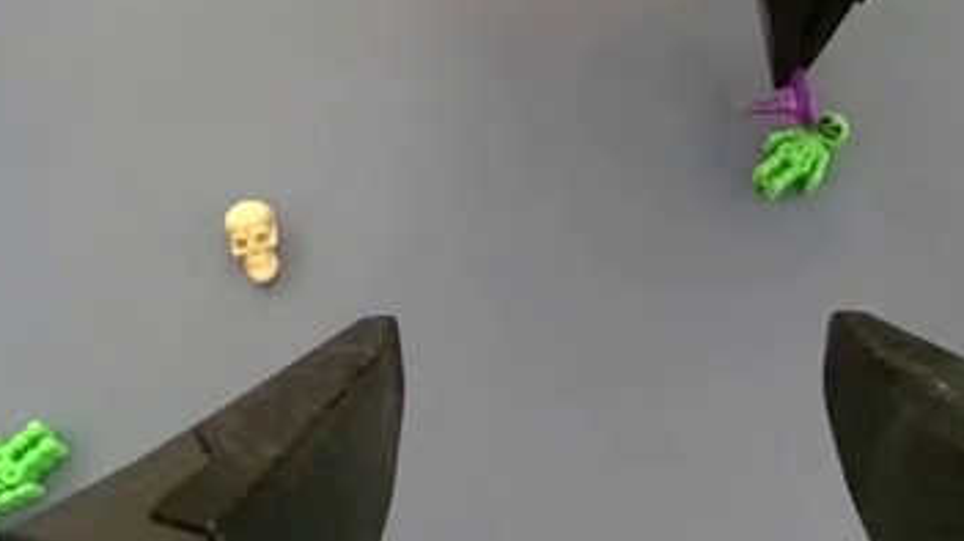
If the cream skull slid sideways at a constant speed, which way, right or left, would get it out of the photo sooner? left
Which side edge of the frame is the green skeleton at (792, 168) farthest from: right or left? left
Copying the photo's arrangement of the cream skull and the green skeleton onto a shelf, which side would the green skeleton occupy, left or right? right
